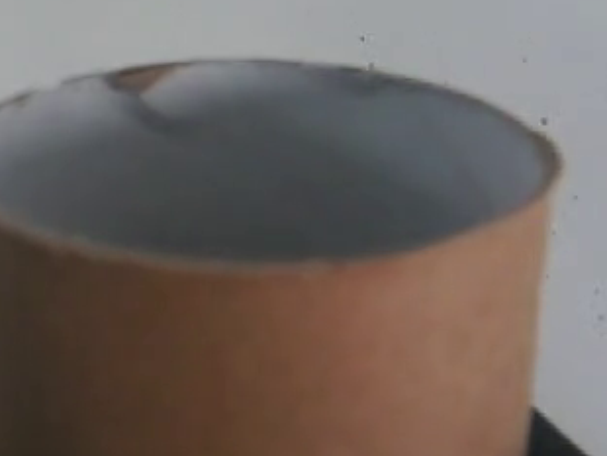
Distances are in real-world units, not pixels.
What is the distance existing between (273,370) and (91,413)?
0.046 feet

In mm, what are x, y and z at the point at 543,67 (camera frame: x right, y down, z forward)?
(119, -80, 483)

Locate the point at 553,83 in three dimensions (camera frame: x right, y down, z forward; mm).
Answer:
(123, -72, 482)

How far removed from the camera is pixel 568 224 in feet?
1.619

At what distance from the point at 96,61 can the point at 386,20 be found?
25.3cm

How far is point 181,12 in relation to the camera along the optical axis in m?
0.628

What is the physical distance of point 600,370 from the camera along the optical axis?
501 mm

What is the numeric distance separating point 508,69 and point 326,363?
449mm

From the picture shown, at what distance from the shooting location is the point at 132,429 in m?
0.068

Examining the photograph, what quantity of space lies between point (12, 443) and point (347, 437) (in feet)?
0.089

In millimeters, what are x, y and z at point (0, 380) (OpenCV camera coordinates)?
(-24, 12, 76)

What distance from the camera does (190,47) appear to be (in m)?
0.629

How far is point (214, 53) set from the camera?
0.618m

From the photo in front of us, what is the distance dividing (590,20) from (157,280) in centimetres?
43.7

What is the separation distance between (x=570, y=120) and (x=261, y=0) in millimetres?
207

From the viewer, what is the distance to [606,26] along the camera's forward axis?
1.504 feet

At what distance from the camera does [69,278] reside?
2.60 inches

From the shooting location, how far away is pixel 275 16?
58.1 cm
